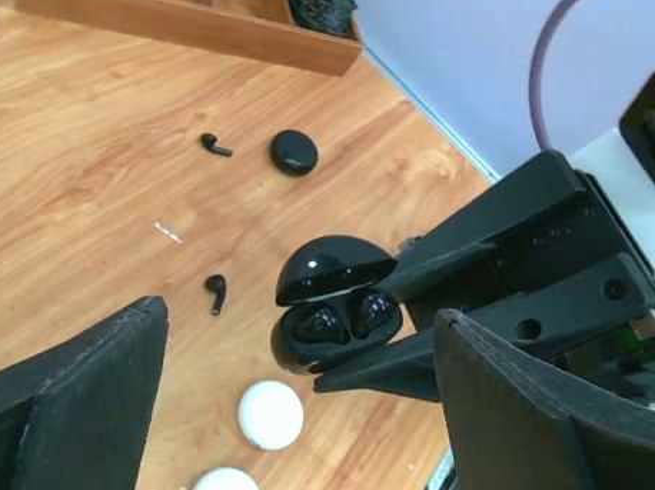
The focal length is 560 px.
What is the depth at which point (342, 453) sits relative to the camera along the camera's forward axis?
0.435m

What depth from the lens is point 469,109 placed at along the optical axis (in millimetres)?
764

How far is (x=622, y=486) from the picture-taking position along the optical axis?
6.1cm

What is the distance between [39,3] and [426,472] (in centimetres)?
52.3

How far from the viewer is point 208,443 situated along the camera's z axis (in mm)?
388

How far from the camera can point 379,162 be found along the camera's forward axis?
61.8cm

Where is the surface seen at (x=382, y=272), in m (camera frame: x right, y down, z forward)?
(0.020, 0.010, 0.203)

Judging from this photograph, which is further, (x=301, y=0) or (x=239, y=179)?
(x=301, y=0)

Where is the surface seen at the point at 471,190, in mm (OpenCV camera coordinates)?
(170, -65, 673)

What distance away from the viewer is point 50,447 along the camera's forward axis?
3.18 inches

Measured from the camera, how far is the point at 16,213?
1.300 feet

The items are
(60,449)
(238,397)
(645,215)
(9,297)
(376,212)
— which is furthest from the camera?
(376,212)

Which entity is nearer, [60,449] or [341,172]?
[60,449]

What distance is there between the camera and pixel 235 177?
0.510 metres

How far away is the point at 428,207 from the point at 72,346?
1.793 feet

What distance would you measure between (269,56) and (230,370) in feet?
1.140

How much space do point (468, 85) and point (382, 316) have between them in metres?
0.622

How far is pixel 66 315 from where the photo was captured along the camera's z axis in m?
0.381

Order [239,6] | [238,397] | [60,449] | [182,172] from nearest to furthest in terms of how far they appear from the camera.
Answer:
[60,449] → [238,397] → [182,172] → [239,6]

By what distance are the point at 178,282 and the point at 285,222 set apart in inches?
4.82

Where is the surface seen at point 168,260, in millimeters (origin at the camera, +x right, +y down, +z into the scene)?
(-127, 12, 439)

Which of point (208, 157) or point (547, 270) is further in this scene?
point (208, 157)

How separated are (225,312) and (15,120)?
0.744 feet
